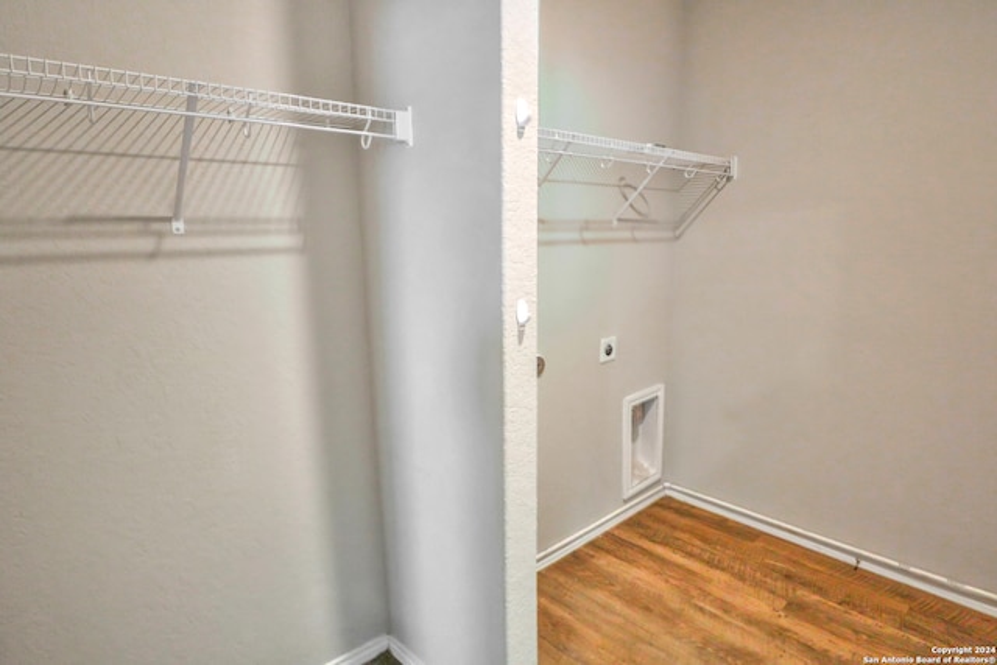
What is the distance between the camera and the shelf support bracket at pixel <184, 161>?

4.5 feet

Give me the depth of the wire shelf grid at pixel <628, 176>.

7.7 feet

